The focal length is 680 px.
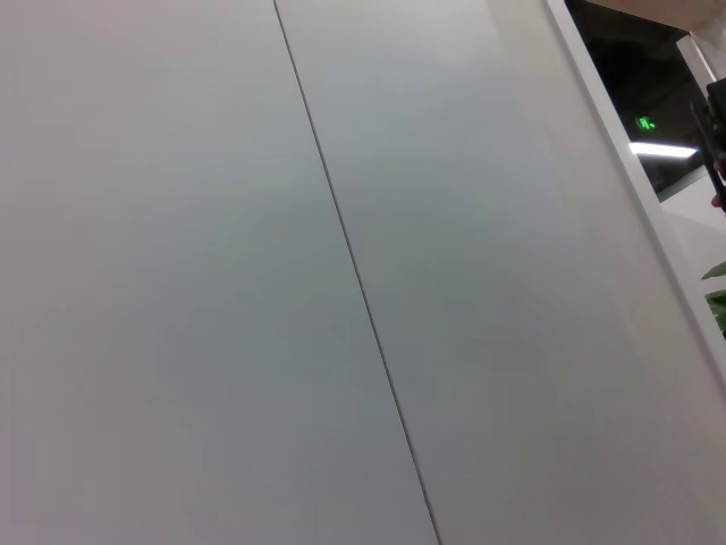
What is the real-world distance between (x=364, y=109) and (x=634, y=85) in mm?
5581

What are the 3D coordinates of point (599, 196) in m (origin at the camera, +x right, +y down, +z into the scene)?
(0.378, -0.127, 1.141)

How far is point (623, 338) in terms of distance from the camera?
3.404 feet

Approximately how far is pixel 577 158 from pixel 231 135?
635 millimetres

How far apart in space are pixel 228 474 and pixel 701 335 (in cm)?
88.7

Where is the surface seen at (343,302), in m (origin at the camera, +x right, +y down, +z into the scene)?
(-0.030, 0.031, 0.759)

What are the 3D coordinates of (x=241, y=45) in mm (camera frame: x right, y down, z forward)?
(-151, -266, 805)

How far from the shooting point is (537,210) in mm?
1028

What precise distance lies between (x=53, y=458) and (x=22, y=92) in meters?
0.329

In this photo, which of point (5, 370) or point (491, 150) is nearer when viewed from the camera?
point (5, 370)

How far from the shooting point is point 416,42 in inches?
39.59

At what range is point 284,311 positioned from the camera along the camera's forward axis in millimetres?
711

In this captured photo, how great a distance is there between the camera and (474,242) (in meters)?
0.922

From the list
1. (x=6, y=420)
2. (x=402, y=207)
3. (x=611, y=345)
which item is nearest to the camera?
(x=6, y=420)

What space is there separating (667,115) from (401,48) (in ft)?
19.933

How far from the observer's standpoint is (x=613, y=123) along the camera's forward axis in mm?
1242

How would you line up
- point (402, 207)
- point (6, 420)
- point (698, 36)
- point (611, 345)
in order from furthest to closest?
point (698, 36)
point (611, 345)
point (402, 207)
point (6, 420)

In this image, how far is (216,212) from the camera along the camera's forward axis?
2.314 ft

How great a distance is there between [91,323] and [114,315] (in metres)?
0.021

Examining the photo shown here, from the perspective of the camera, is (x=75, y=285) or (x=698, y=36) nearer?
(x=75, y=285)

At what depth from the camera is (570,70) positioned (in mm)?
1236

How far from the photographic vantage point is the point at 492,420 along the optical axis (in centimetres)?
82.6

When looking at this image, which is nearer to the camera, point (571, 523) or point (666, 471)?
point (571, 523)
